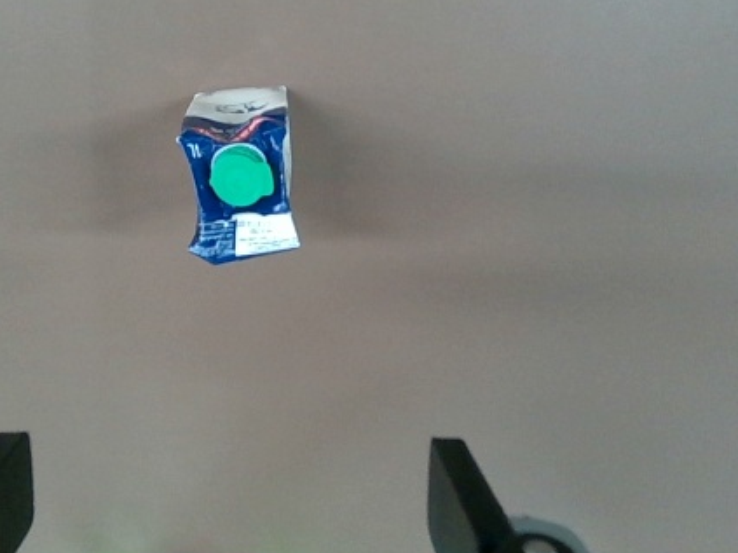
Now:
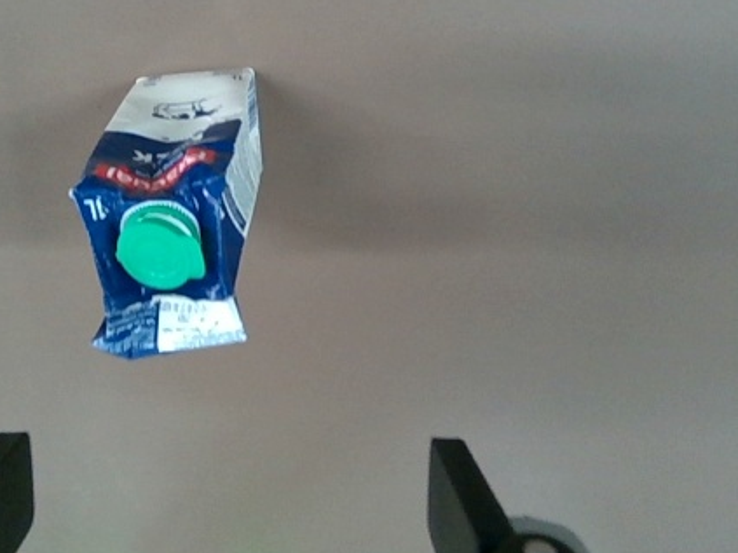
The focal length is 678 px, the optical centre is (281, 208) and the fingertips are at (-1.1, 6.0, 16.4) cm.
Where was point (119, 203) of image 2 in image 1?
[211, 146]
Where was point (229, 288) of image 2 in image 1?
[288, 206]
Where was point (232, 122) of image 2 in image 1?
[281, 108]
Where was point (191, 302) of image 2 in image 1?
[260, 218]
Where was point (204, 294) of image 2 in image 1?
[271, 210]
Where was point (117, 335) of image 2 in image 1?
[207, 242]
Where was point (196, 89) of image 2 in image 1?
[245, 96]
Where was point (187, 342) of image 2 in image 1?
[257, 248]
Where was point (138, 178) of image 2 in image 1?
[220, 137]
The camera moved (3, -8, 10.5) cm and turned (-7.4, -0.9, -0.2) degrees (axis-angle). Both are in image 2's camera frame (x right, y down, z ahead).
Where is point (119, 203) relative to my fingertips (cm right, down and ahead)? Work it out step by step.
Match in image 1: (211, 146)
Lens distortion: small
Corrected for the turn = (211, 146) rotated by (7.4, 0.9, 0.2) degrees = (221, 56)
Shift in y = 56 - 203 = -147 px
Pixels from centre = 56 - 208 = -152 px
Depth = (focal length · move down - pixels from centre · move ahead) / shift = (678 · (-8) - (-152) · 10.5) / (-147) = (-5424 - (-1596)) / (-147) = -3828 / (-147) = 26.0 cm
Right of the camera = (x - centre x) · depth / focal length = (119 - 281) · 26.0 / 678 = -6.2 cm
Down from the camera = (y - centre y) · depth / focal length = (203 - 208) · 26.0 / 678 = -0.2 cm
From the fingertips = (right, down, depth) - fingertips = (-6.2, -0.2, 26.0) - (-1.1, 6.0, 16.4) = (-5.1, -6.2, 9.6) cm
Is that point where the fingertips would close? no
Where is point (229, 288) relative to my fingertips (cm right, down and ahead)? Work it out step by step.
Match in image 1: (288, 206)
Lens distortion: small
Corrected for the turn = (288, 206) rotated by (7.4, 0.9, 0.2) degrees = (299, 118)
Shift in y = 118 - 288 = -170 px
Pixels from centre = 118 - 208 = -90 px
Depth = (focal length · move down - pixels from centre · move ahead) / shift = (678 · (-8) - (-90) · 10.5) / (-170) = (-5424 - (-945)) / (-170) = -4479 / (-170) = 26.3 cm
Right of the camera = (x - centre x) · depth / focal length = (229 - 281) · 26.3 / 678 = -2.0 cm
Down from the camera = (y - centre y) · depth / focal length = (288 - 208) · 26.3 / 678 = 3.1 cm
From the fingertips = (right, down, depth) - fingertips = (-2.0, 3.1, 26.3) - (-1.1, 6.0, 16.4) = (-0.9, -2.9, 9.9) cm
Is that point where the fingertips would close? no
